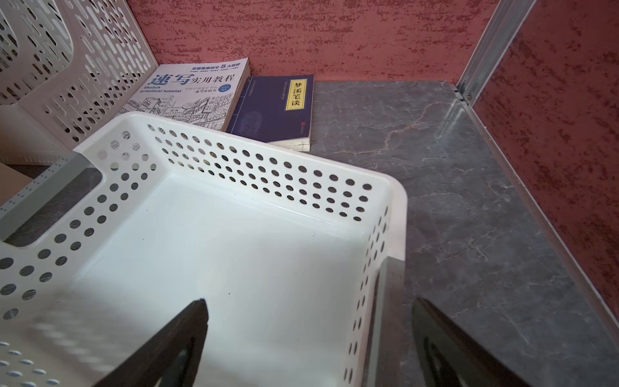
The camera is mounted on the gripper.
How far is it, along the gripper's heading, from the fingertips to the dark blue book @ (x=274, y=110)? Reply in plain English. 30.8 cm along the approach axis.
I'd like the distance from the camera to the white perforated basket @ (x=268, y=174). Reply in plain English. About 22.8 cm.
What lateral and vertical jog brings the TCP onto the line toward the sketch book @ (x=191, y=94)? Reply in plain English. Roughly 20.4 cm left and 5.8 cm up.
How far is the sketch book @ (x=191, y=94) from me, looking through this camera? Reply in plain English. 38.0 cm or so.
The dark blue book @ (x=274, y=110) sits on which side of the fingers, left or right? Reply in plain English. I'd say left.
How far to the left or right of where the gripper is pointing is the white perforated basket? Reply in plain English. 4.1 cm left, more or less.
